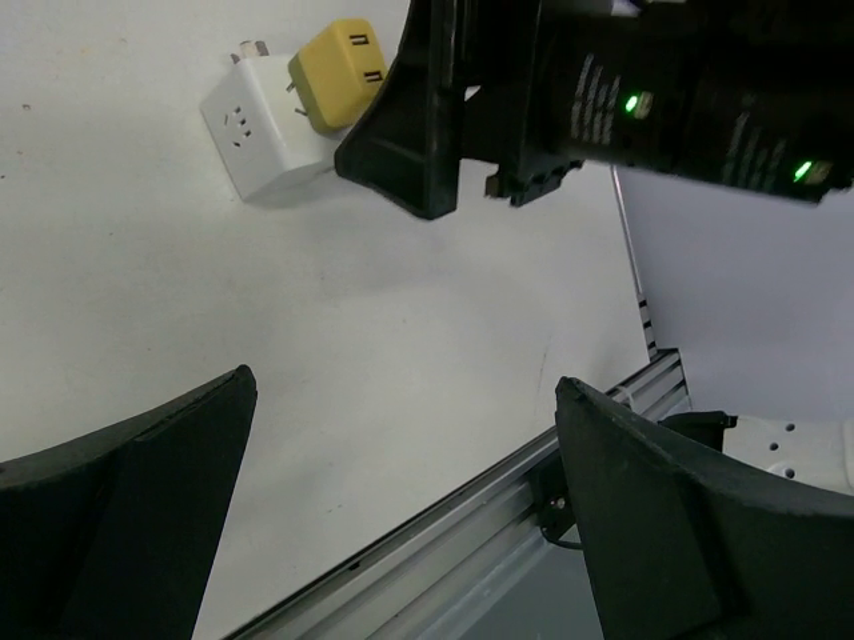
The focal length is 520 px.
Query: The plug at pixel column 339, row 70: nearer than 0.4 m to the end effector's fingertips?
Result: yep
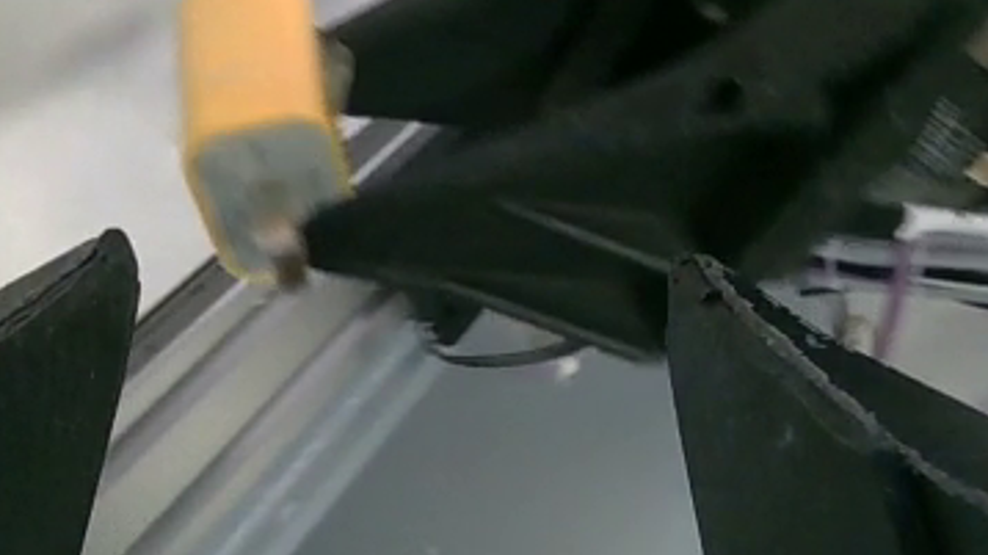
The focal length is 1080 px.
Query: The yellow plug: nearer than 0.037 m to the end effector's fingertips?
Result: nope
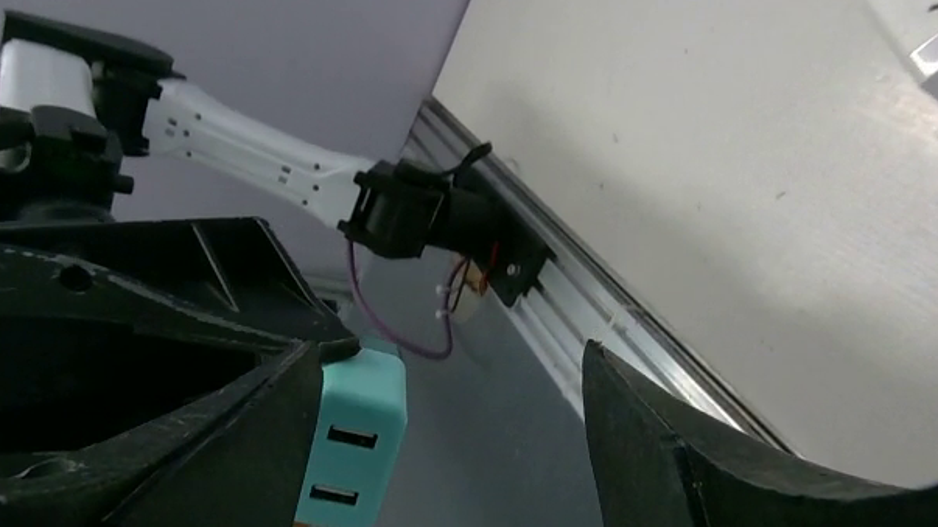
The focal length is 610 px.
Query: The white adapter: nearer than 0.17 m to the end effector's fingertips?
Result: nope
